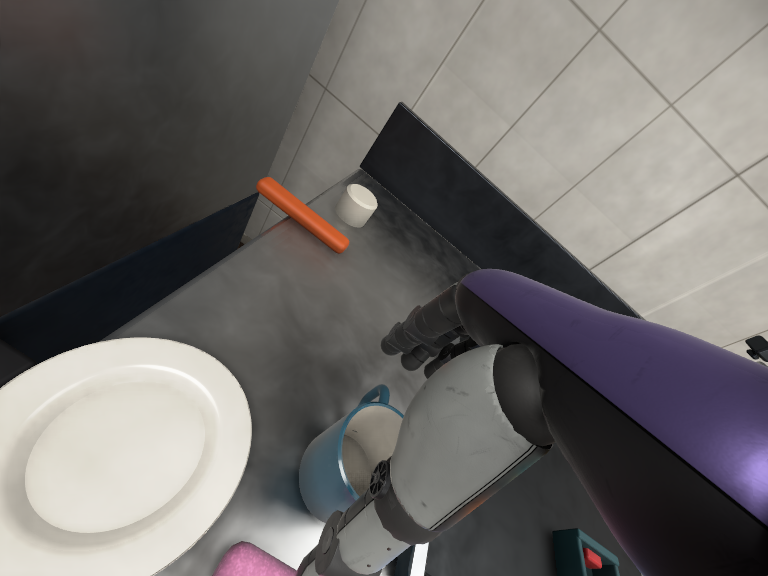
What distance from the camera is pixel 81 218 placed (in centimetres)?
50.3

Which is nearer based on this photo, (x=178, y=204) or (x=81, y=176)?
(x=81, y=176)

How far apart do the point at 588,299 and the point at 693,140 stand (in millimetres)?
602

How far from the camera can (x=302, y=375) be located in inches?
14.53

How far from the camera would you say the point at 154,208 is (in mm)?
640

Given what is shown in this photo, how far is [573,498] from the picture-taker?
506 mm

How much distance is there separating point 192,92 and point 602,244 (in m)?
1.294

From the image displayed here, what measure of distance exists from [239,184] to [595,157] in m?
1.111

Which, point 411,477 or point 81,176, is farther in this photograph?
point 81,176

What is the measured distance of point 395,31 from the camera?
972mm

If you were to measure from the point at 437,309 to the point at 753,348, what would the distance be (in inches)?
32.30

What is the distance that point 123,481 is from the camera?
0.232m

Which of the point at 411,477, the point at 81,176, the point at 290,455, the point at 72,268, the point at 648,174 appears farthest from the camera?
the point at 648,174

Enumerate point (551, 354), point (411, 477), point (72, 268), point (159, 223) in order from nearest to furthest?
point (551, 354), point (411, 477), point (72, 268), point (159, 223)

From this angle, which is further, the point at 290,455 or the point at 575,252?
the point at 575,252

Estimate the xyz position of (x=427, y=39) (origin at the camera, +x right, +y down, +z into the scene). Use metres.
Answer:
(0.135, -0.773, 0.959)

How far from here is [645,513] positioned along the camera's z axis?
0.231 ft

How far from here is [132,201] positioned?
1.882 feet

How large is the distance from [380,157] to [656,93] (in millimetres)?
821

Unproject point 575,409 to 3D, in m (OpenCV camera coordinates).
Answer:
(0.056, 0.036, 0.091)

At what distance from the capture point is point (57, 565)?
0.617 feet

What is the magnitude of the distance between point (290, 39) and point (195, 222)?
0.500 m

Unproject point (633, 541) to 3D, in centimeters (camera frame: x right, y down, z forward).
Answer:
(6.1, 6.2, 7.5)
